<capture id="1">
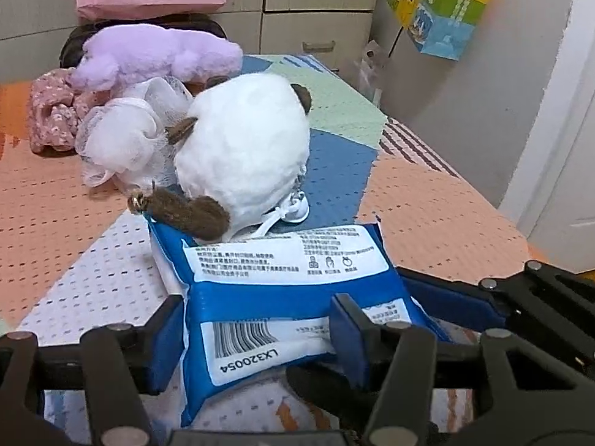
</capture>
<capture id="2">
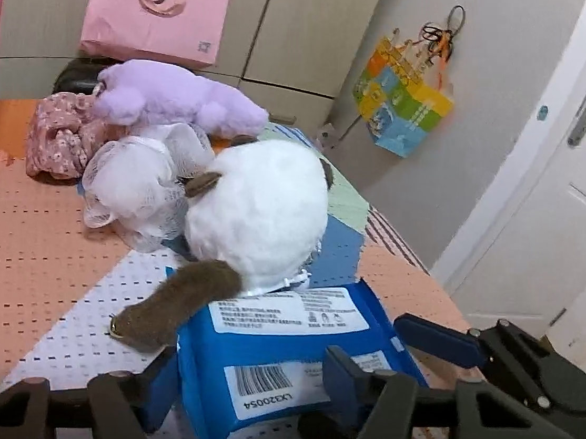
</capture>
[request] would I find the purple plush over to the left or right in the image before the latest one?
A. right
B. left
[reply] B
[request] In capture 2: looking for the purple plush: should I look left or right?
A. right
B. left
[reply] B
